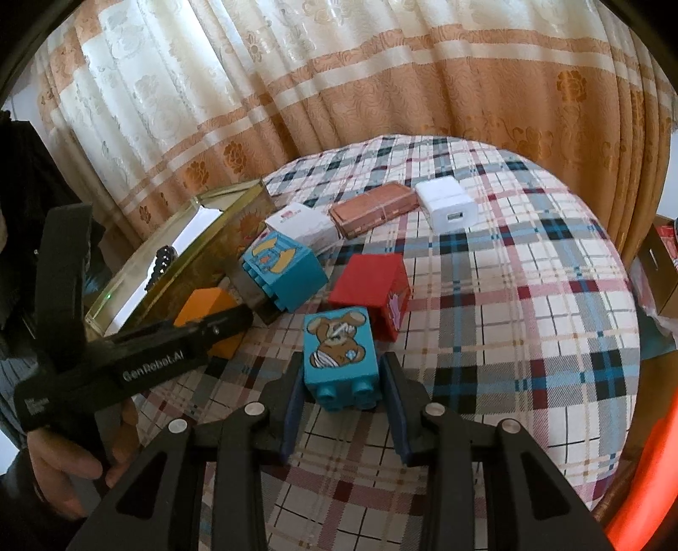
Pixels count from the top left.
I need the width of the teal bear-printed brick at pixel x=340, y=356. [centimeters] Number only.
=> 3.1
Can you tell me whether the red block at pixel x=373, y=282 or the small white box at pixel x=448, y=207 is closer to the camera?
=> red block
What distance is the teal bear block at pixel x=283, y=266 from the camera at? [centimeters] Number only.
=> 17.3
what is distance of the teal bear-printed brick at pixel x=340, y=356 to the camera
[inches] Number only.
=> 4.2
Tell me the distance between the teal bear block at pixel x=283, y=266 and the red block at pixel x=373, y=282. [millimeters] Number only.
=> 69
